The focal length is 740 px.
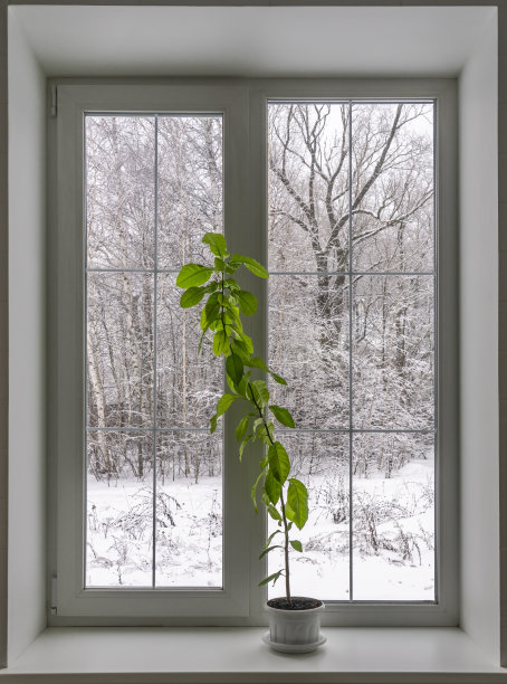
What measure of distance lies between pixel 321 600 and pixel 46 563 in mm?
764

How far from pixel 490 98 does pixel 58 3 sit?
1.04m

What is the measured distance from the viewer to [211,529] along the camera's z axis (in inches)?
81.6

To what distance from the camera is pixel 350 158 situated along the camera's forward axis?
6.88ft

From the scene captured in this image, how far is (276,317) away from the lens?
2.09 meters

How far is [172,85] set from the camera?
207 cm

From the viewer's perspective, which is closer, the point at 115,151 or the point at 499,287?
the point at 499,287

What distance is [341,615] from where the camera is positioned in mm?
2057

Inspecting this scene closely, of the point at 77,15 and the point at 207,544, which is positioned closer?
the point at 77,15

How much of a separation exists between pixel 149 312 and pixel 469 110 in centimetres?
103

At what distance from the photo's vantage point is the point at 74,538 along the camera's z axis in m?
2.06

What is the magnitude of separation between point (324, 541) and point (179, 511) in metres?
0.41

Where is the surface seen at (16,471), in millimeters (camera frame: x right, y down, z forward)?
(-570, 310, 1775)

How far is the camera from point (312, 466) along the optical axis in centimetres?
207

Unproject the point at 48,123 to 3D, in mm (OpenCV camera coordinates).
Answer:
(-576, -613, 2076)

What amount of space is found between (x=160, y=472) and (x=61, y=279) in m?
0.60

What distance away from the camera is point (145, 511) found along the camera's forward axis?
6.79 feet

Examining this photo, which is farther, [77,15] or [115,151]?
[115,151]

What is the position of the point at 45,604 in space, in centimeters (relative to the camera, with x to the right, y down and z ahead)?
(-57, 72, 203)

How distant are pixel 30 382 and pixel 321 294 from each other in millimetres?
823

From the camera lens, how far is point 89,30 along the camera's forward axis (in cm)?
181
